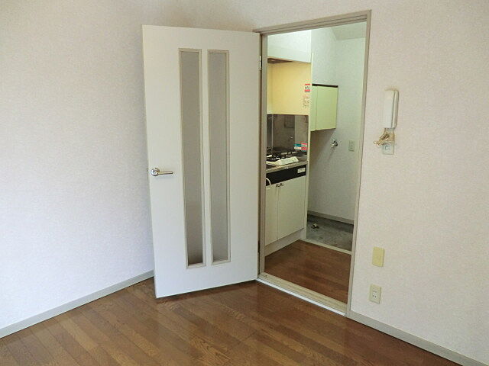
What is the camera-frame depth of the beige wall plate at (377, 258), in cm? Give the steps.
Edges: (379, 247), (377, 266)
True span across the view ≈ 12.9 cm
Apparent span = √((379 - 377)² + (266 - 247)²) = 19 px
Focal length ≈ 340 px
Distance = focal length · true span / apparent span = 340 · 12.9 / 19 = 230.8 cm
